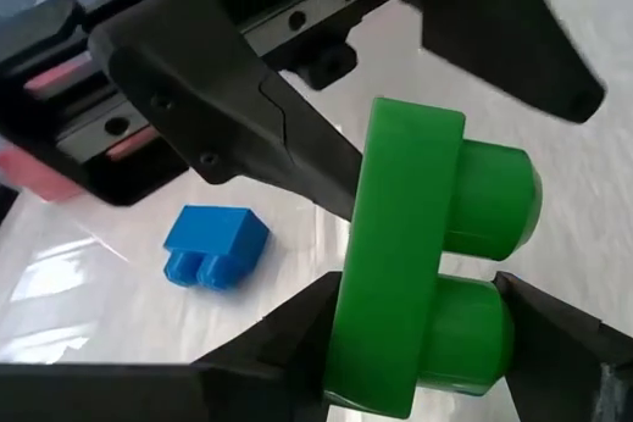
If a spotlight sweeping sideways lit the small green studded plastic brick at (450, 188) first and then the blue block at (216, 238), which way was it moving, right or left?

Left.

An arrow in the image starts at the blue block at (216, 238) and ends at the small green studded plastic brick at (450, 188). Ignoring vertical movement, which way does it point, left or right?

Right.

